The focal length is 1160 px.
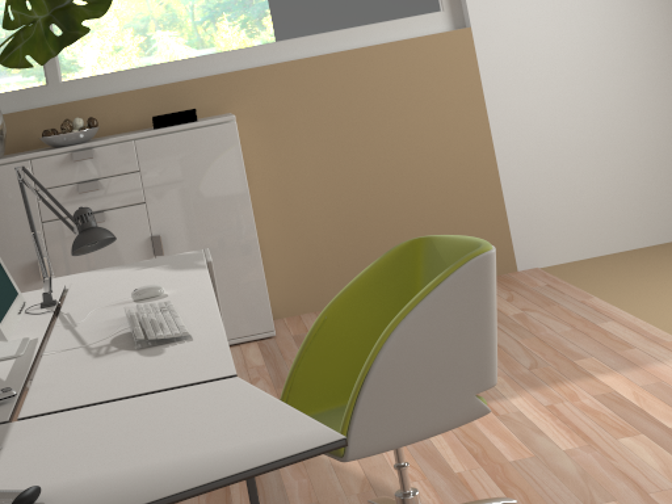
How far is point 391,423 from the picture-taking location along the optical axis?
2.80 m

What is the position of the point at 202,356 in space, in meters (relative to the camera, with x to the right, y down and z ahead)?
(-0.32, 0.24, 2.80)

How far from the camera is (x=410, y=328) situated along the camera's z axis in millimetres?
2810

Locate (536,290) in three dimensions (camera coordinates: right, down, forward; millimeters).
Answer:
(957, 170, 5854)

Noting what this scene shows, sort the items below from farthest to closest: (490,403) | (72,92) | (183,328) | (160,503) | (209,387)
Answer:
(72,92), (490,403), (183,328), (209,387), (160,503)

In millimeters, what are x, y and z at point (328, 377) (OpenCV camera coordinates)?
(-23, 313, 3091)

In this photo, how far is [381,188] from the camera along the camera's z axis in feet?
20.2

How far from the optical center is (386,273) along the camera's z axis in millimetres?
3153

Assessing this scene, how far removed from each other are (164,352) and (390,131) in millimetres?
3405

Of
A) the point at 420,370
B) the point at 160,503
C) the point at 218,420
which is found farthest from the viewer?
the point at 420,370

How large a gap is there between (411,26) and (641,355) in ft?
7.49

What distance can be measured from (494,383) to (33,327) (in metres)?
1.37

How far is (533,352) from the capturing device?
487cm

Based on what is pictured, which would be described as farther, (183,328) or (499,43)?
(499,43)

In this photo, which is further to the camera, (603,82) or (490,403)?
(603,82)

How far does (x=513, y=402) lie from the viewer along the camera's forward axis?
433cm

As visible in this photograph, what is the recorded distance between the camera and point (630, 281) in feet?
18.9

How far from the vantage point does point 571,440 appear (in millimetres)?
3896

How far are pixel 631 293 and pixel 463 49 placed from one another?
1499 millimetres

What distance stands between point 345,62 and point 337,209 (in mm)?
767

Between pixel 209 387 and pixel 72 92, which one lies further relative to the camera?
pixel 72 92

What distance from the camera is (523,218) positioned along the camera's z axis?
628 centimetres

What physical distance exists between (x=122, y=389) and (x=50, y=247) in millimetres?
3074
